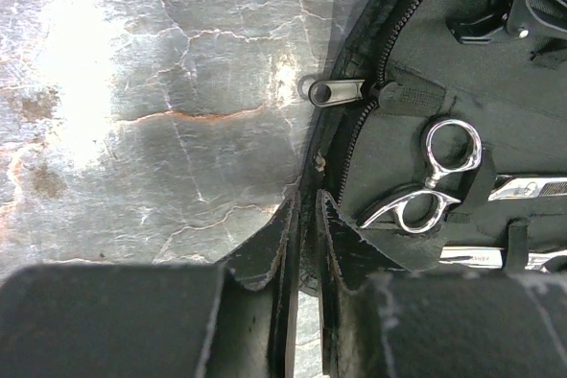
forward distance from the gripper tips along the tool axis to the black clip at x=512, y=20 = 0.048 metres
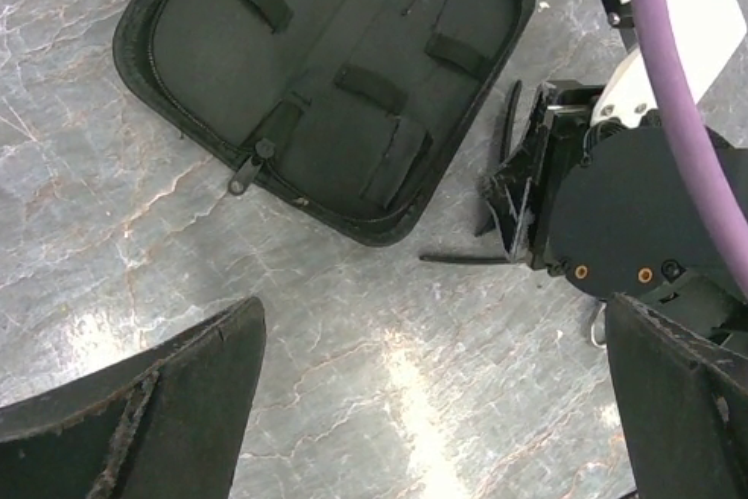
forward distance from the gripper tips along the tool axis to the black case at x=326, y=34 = 0.244 metres
